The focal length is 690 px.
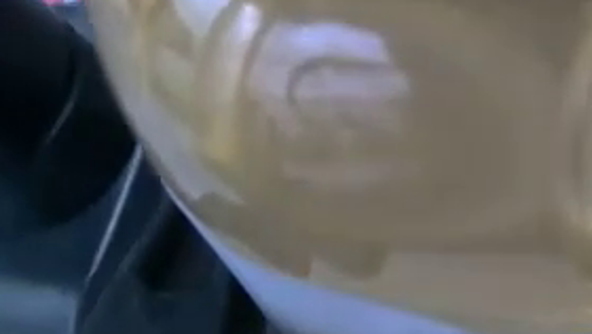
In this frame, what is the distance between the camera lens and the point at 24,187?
0.106 meters

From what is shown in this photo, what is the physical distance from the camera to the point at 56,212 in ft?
0.363

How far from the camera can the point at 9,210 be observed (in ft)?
0.359

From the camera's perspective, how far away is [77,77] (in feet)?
0.338

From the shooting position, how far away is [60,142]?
0.103 metres

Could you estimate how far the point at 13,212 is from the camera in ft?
0.360

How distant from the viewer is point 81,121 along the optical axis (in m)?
0.105
